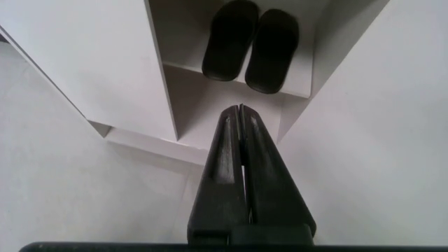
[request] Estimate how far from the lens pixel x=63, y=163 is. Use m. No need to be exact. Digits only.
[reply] 0.71
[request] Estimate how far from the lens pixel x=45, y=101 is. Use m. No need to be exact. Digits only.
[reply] 0.82
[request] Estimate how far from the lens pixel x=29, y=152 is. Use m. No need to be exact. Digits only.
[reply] 0.73
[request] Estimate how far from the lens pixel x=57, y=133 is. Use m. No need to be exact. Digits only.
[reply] 0.76
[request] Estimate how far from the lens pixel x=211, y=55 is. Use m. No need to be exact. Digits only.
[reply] 0.46
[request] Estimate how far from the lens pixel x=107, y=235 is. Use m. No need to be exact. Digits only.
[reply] 0.66
